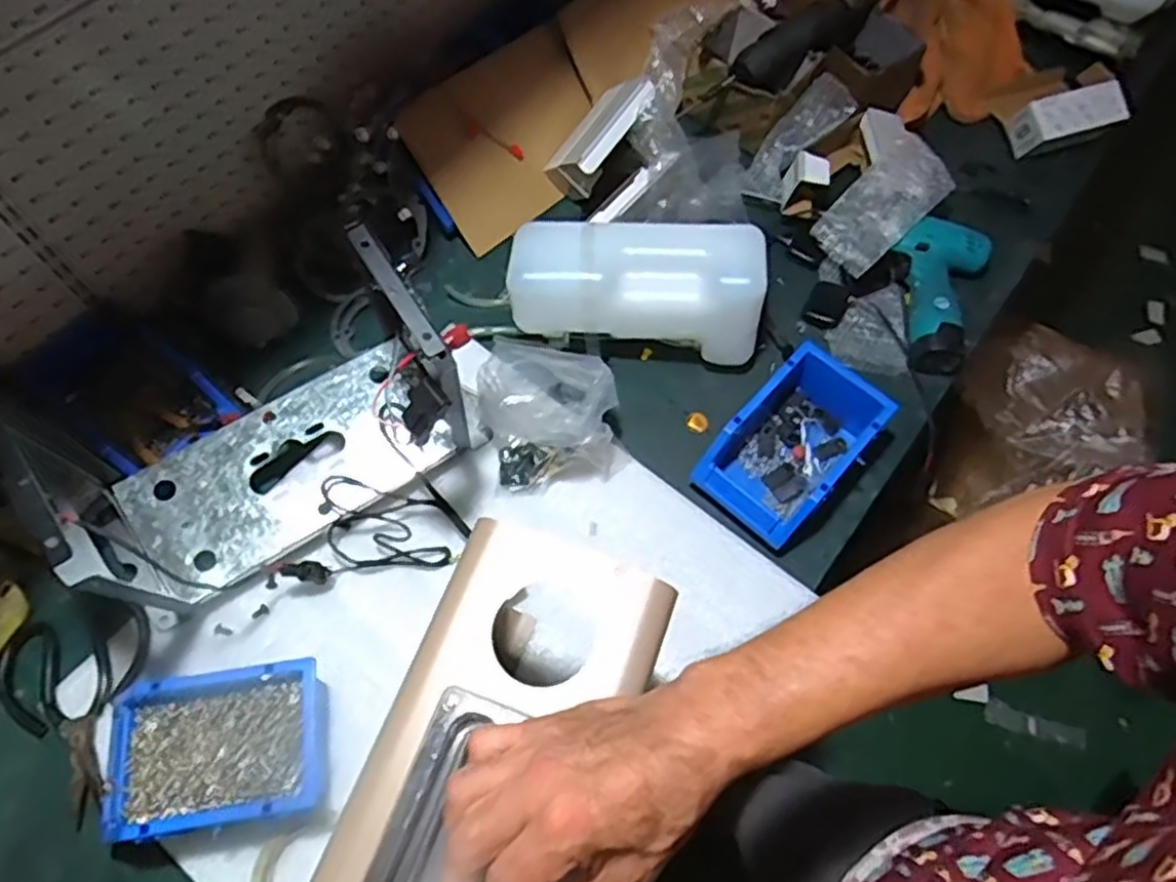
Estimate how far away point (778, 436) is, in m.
0.720
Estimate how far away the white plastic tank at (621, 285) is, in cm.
79.3
